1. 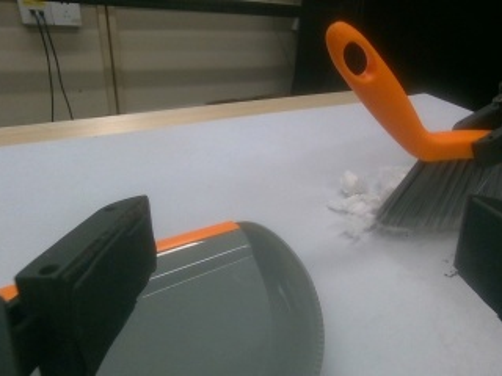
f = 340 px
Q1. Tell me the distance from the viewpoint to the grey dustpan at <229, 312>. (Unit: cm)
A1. 19.3 centimetres

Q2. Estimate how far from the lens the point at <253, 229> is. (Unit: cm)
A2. 24.0 centimetres

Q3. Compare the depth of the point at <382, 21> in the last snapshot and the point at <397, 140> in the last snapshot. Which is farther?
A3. the point at <382, 21> in the last snapshot

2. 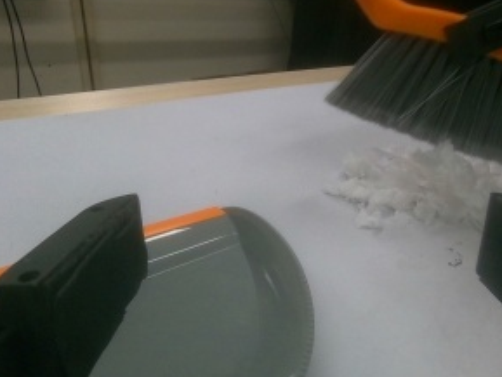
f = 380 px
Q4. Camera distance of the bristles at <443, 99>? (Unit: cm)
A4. 22.0 centimetres

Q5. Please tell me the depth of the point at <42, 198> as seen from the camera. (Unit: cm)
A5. 25.9 centimetres

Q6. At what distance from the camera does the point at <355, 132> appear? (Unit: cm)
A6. 39.4 centimetres

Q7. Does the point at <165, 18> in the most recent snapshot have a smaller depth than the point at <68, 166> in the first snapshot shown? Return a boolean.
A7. false

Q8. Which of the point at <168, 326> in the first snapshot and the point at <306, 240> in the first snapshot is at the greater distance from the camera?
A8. the point at <306, 240> in the first snapshot

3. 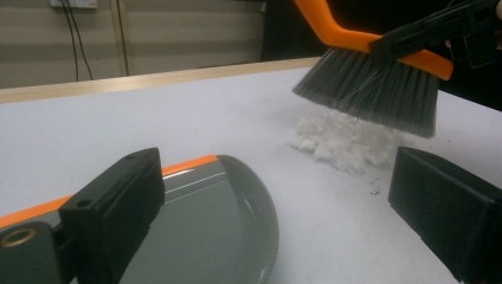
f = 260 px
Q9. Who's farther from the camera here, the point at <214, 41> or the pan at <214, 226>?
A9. the point at <214, 41>

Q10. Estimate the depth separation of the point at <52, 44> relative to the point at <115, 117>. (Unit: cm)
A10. 80.9 centimetres

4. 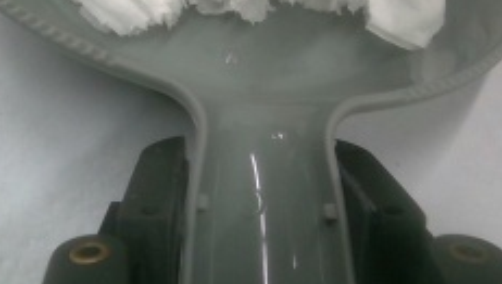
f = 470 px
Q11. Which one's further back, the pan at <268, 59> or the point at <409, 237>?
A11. the pan at <268, 59>

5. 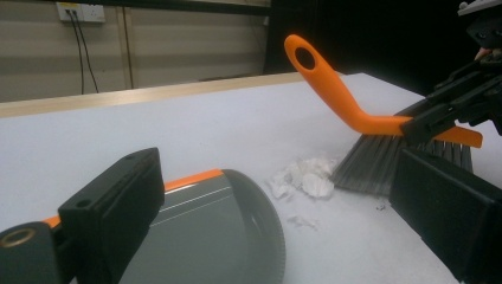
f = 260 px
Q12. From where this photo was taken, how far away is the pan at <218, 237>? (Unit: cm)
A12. 19.5 centimetres

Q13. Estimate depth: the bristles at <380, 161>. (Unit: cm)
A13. 27.2 centimetres

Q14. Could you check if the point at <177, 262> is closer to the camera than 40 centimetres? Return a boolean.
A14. true

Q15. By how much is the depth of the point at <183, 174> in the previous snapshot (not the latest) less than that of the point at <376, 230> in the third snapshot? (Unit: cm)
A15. 12.5 centimetres

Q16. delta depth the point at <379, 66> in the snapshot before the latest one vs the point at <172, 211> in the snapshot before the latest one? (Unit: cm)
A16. 5.7 centimetres

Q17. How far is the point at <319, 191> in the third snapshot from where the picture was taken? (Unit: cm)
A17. 24.1 centimetres

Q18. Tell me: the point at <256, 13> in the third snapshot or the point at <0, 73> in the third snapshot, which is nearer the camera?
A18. the point at <0, 73> in the third snapshot

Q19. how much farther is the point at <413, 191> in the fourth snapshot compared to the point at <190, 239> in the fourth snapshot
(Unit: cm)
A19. 5.7 centimetres

